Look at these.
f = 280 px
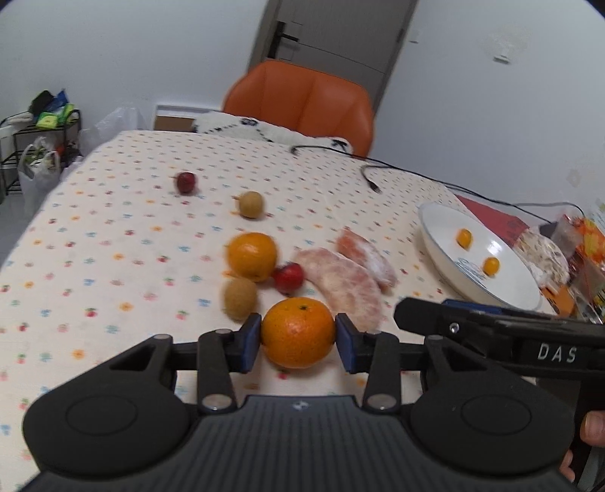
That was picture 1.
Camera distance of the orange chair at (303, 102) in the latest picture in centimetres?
81.5 centimetres

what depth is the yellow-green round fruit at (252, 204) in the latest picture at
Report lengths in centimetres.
26.2 centimetres

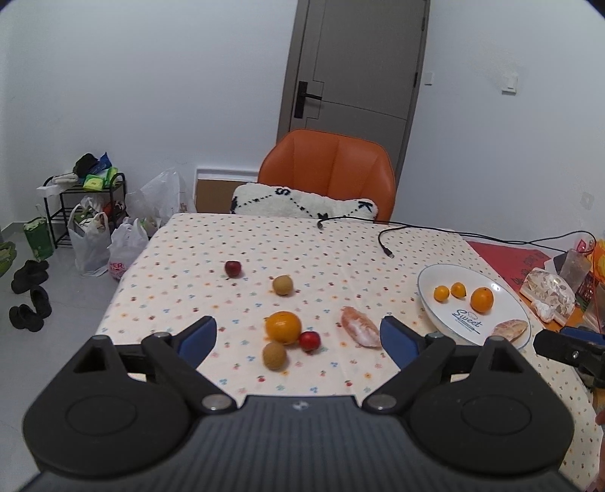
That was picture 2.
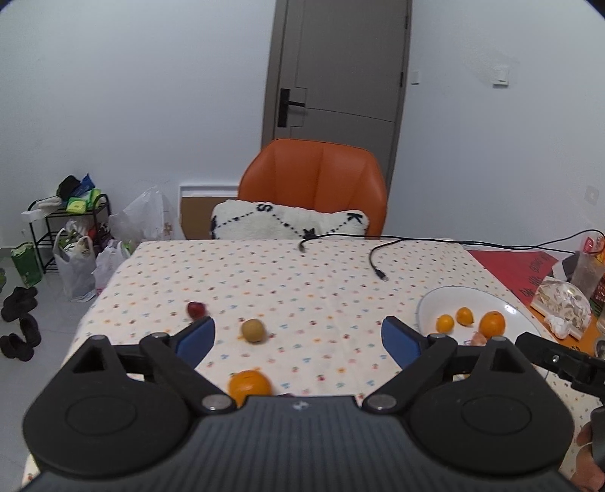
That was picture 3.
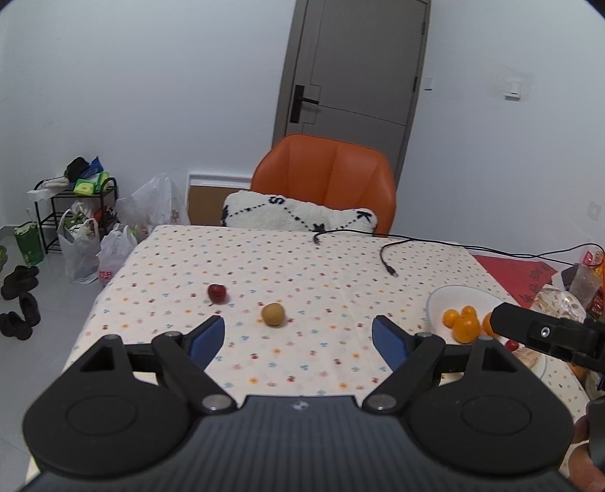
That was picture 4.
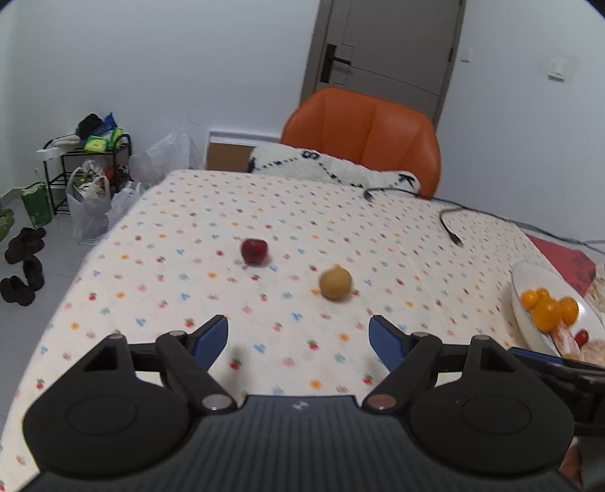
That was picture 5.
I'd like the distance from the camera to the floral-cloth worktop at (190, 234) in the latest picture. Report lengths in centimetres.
26.9 centimetres

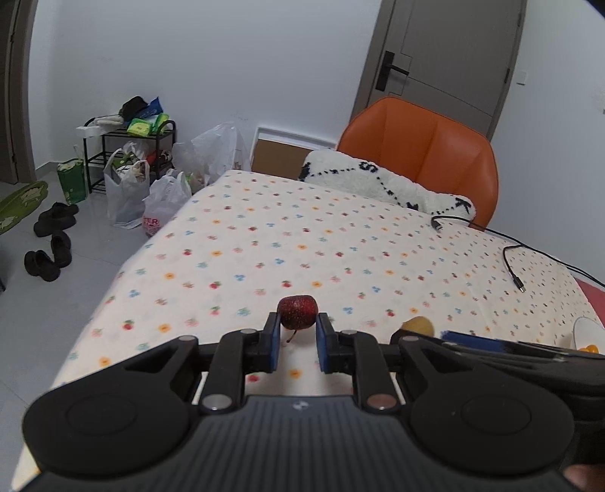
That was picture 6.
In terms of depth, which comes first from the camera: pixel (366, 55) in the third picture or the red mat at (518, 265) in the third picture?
The red mat at (518, 265) in the third picture

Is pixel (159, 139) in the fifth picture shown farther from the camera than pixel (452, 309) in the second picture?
Yes

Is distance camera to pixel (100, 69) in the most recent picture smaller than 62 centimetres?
No

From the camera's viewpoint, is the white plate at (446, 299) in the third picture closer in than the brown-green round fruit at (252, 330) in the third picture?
No

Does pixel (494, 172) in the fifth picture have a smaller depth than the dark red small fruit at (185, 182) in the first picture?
No

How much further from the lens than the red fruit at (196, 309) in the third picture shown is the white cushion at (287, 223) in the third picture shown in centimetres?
50.6 centimetres

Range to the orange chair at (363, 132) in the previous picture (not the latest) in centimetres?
78.5 centimetres

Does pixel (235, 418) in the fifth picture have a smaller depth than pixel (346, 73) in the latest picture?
Yes

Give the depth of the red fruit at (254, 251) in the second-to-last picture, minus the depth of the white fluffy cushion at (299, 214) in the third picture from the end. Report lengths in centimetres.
-59.4 centimetres

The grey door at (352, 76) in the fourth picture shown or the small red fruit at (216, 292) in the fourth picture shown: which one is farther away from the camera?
The grey door

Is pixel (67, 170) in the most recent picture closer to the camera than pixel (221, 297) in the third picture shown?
No

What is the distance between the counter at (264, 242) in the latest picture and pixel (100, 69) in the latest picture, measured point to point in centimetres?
197.8 centimetres

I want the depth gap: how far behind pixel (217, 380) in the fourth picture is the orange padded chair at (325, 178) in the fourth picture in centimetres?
68.6 centimetres

